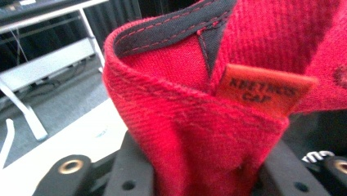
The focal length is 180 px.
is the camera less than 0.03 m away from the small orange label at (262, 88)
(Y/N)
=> N
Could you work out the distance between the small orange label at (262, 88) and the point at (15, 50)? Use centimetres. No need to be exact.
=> 202 cm
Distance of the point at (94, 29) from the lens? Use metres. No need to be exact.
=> 2.04 m
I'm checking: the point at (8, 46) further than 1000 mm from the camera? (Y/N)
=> Y
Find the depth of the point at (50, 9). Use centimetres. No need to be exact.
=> 88 cm
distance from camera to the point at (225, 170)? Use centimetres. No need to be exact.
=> 7 cm
